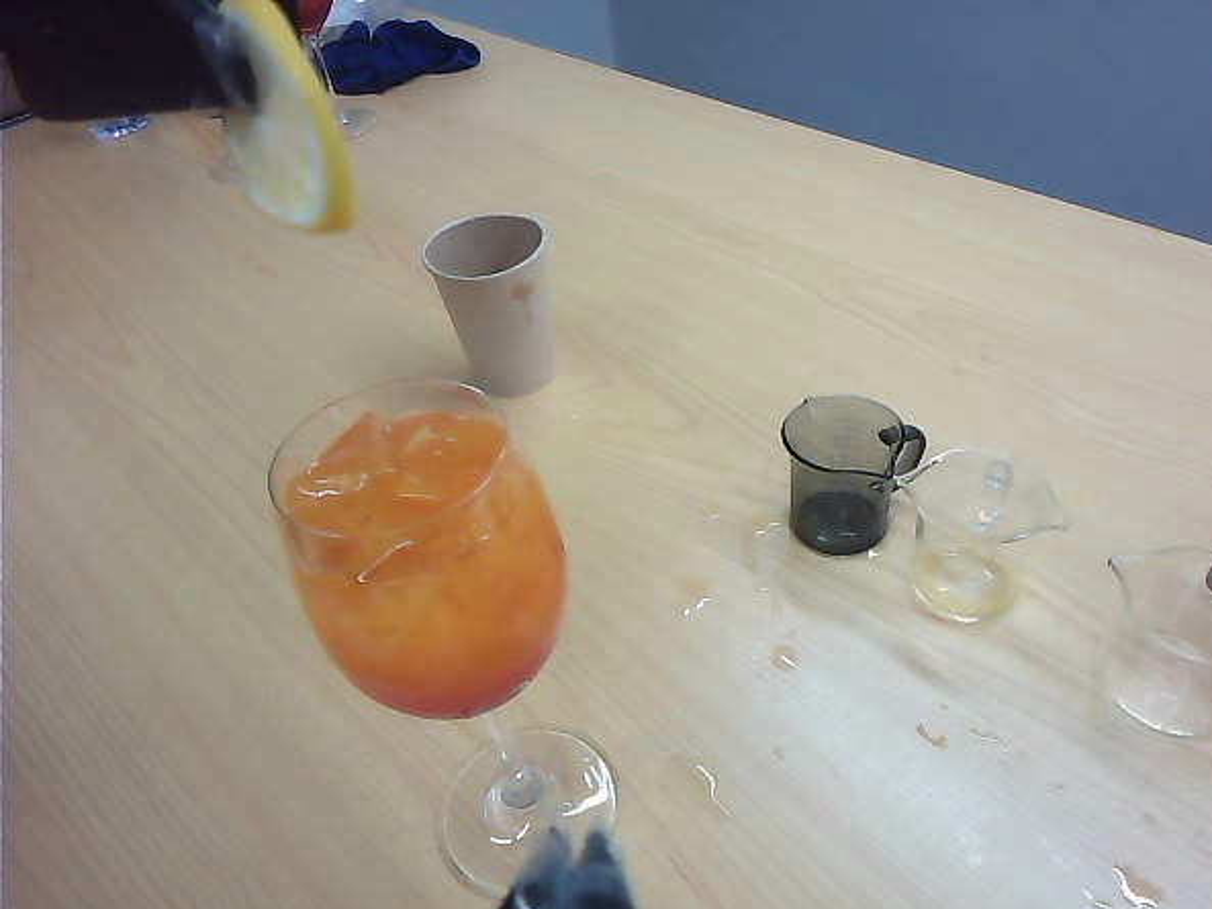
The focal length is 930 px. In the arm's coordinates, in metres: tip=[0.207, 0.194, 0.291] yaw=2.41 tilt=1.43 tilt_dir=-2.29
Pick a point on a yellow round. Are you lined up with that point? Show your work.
Yellow round: at (287, 129)
Where the gripper would land if lowered straight down: below the picture
Gap right in the picture: about -0.077 m
Gap up in the picture: about 0.159 m
Picture right, in the arm's axes = (cos(yaw), sin(yaw)) = (cos(2.41), sin(2.41)) = (-0.744, 0.668)
Picture up, in the arm's axes = (-sin(yaw), cos(yaw)) = (-0.668, -0.744)
Move = gap right * picture right + gap up * picture up = -0.077 * (-0.744, 0.668) + 0.159 * (-0.668, -0.744) = (-0.049, -0.170) m
New position = tip + move = (0.207, 0.194) + (-0.049, -0.170) = (0.158, 0.024) m
Length of the move = sqrt((-0.049)^2 + (-0.170)^2) = 0.177 m
Lined up (within 0.02 m)? 0.177 >= 0.02, so no
